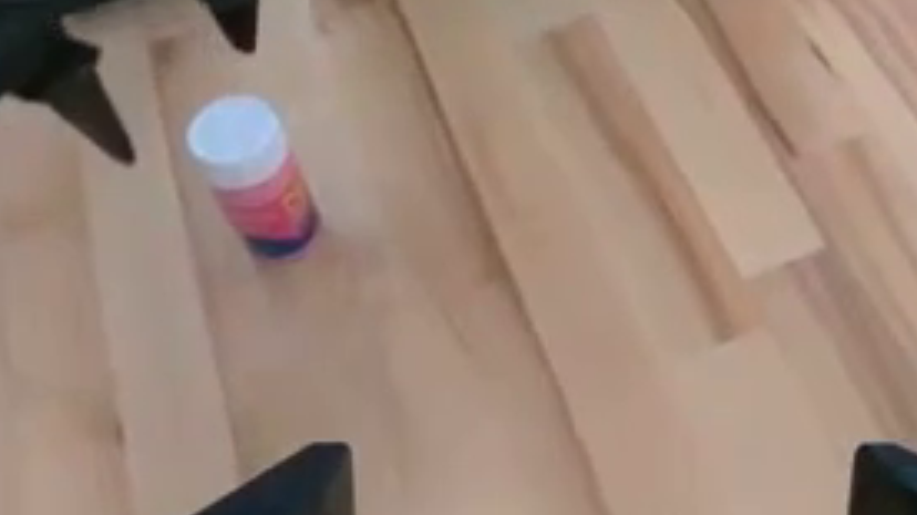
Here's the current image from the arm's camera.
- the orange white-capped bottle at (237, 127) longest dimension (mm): 76
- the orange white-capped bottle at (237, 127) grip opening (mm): 37
